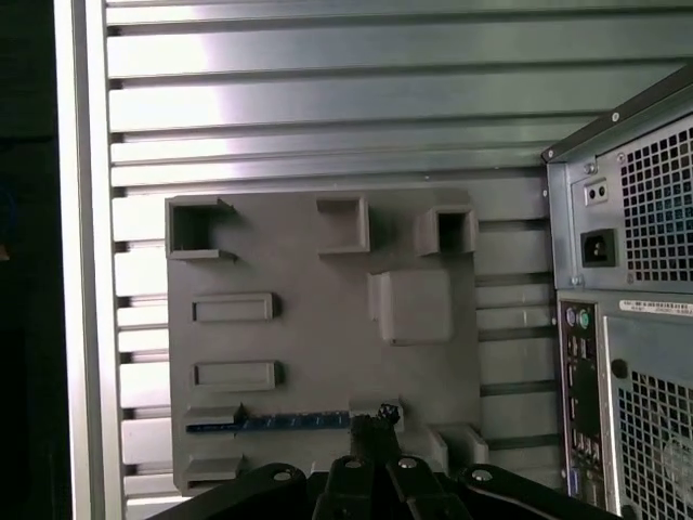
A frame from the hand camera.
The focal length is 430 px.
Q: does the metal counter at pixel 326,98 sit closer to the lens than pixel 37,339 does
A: Yes
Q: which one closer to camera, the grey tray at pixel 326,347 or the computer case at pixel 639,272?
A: Going with the computer case.
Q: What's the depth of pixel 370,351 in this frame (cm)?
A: Its depth is about 30.1 cm.
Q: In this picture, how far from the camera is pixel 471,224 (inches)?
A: Looks like 10.6 in.
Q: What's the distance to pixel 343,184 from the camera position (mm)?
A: Depth: 310 mm.
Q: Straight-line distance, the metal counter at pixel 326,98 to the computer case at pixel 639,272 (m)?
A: roughly 0.231 m
